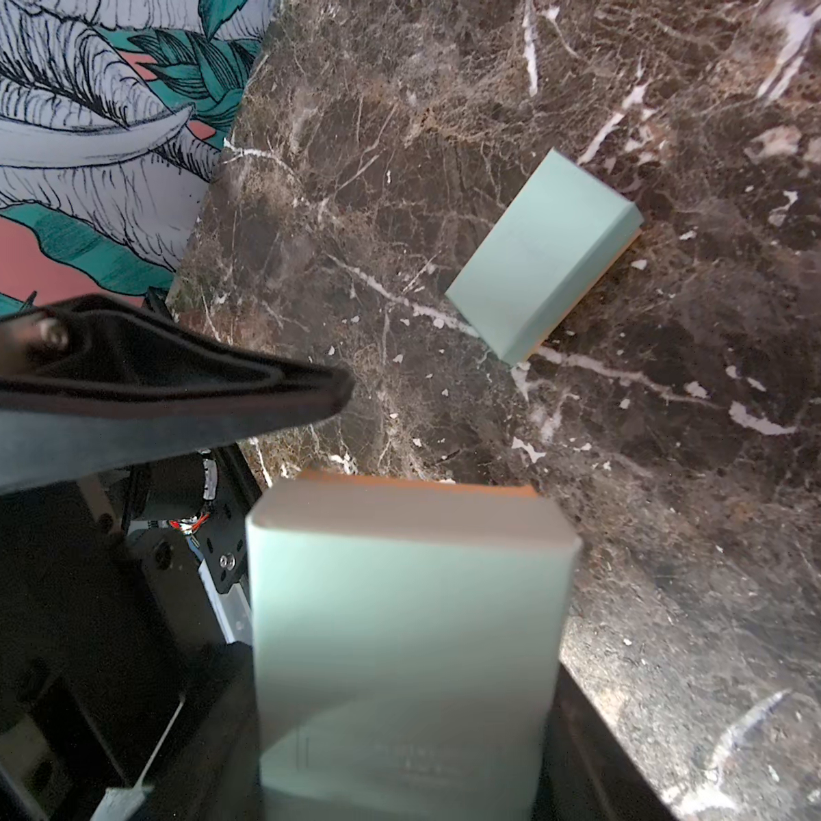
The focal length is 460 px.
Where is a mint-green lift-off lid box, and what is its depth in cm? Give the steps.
Location: (568, 226)
Edges: (495, 226), (583, 294)
Size in pixels = √((583 - 495)² + (294 - 226)²) = 111 px
Physical size ≈ 5.4 cm
Depth = focal length · physical size / size in pixels = 460 · 5.4 / 111 = 22.4 cm
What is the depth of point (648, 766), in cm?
18.8
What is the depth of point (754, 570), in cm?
17.2
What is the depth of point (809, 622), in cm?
16.1
